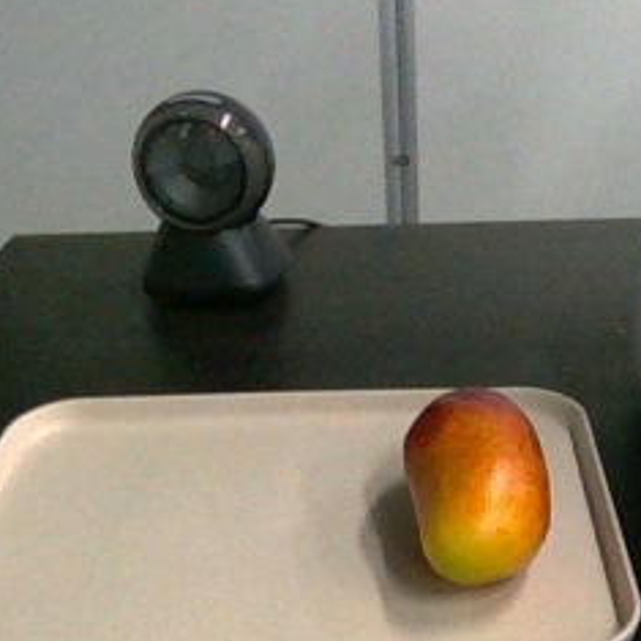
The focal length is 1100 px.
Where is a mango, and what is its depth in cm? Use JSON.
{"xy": [478, 489], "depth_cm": 43.8}
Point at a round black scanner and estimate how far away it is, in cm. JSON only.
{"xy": [208, 197], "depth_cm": 71.9}
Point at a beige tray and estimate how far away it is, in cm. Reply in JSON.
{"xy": [165, 555], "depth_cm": 48.5}
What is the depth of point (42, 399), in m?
0.626
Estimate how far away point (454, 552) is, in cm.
43.2
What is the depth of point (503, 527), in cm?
43.3
